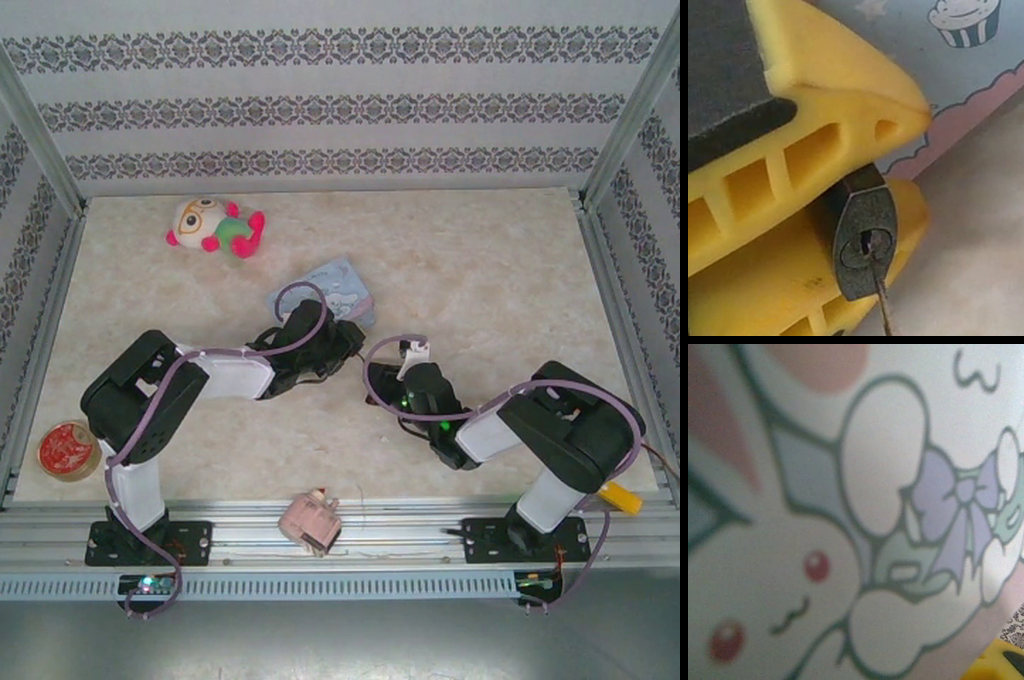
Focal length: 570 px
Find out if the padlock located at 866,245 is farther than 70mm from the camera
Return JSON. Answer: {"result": true}
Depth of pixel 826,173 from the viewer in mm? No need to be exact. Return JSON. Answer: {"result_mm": 97}
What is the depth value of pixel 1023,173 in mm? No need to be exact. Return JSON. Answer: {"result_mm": 160}
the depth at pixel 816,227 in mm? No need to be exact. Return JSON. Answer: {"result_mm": 123}
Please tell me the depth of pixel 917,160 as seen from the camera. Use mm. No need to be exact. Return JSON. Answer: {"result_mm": 161}
